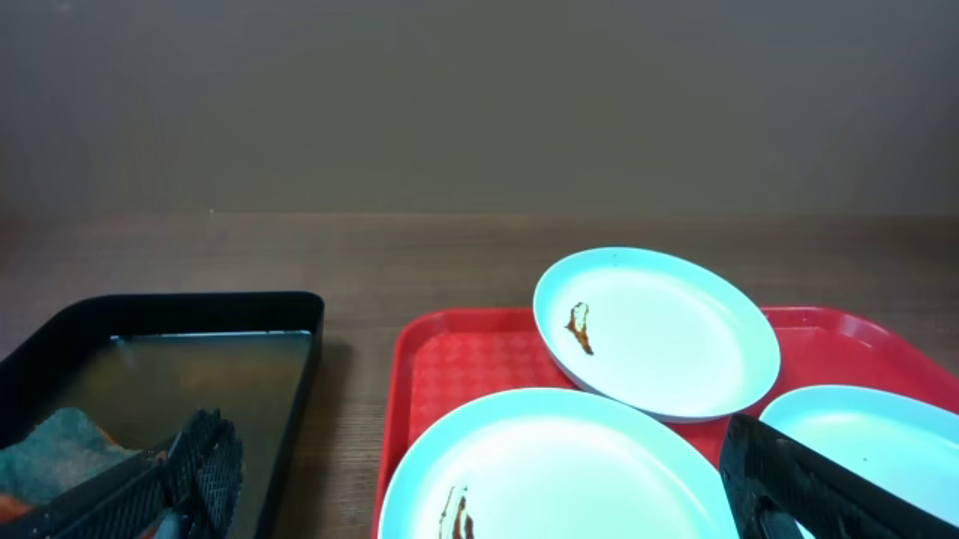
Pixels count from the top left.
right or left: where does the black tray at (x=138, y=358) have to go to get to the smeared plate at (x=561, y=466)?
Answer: right
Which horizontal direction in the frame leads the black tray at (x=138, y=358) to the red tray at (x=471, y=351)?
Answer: right
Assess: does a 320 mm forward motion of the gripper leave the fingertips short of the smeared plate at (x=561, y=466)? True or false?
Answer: false
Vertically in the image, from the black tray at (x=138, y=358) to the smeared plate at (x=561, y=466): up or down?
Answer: down
